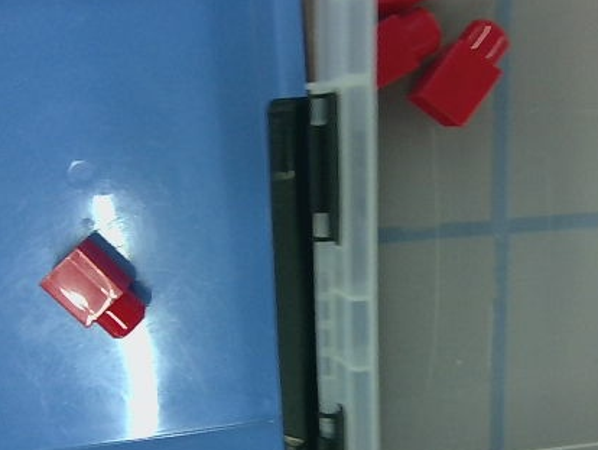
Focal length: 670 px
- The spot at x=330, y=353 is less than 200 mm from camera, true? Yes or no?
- no
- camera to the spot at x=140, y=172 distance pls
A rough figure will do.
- Approximately 391 mm.
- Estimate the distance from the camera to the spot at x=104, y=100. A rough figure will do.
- 382 mm or so.
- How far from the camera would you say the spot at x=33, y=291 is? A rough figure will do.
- 394 mm from the camera.
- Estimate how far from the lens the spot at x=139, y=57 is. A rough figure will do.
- Around 380 mm.
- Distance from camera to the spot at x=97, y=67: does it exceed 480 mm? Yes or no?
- no
